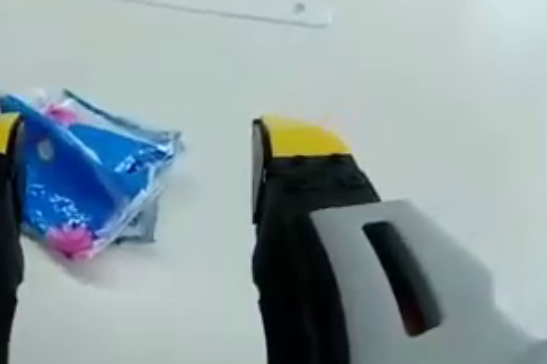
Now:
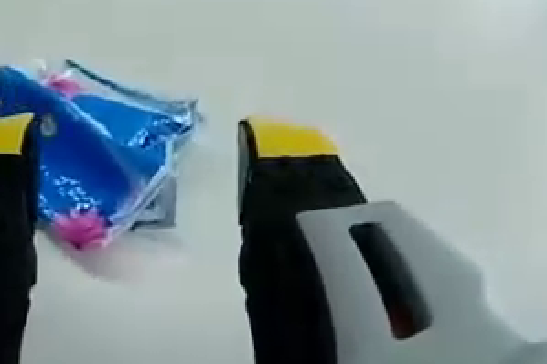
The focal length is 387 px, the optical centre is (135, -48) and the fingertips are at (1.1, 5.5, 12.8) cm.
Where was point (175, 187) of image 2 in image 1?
[156, 208]
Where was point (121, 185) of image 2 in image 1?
[107, 204]
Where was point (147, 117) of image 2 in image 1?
[134, 146]
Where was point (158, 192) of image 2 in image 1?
[140, 211]
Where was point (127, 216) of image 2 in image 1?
[111, 231]
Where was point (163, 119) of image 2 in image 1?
[149, 148]
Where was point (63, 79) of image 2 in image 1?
[60, 108]
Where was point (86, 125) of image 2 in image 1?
[79, 151]
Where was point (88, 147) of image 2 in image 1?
[80, 170]
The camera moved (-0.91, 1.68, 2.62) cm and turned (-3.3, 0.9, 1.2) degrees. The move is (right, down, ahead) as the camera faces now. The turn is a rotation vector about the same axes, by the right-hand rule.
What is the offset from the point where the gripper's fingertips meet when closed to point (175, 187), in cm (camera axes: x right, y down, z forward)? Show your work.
Match in image 1: (156, 208)
Lens distortion: significant, but it mostly cancels in the depth
Corrected for the turn = (156, 208) rotated by (3.3, -0.9, -1.2) degrees = (154, 177)
Parallax in x = 154 − 175 = -21 px
Pixels from centre = 154 − 135 = 19 px
Depth = (focal length × move right − pixels from centre × move ahead) ÷ parallax = (387 × (-0.91) − 19 × 2.62) ÷ (-21) = (-352.17 − 49.78) ÷ (-21) = -401.95 ÷ (-21) = 19.1 cm
Right of the camera ≈ 2.3 cm
Down from the camera ≈ 13.5 cm
Offset = (right, down, depth) − fingertips = (2.3, 13.5, 19.1) − (1.1, 5.5, 12.8) = (1.2, 8.0, 6.3) cm
Between the fingers? no
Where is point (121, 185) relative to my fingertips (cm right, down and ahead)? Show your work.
Match in image 1: (107, 204)
Lens distortion: too large to triangulate
Depth by eye ≈ 17.4 cm
Right of the camera ≈ -0.7 cm
Down from the camera ≈ 12.1 cm
Offset = (right, down, depth) − fingertips = (-0.7, 12.1, 17.4) − (1.1, 5.5, 12.8) = (-1.8, 6.6, 4.6) cm
Between the fingers? no
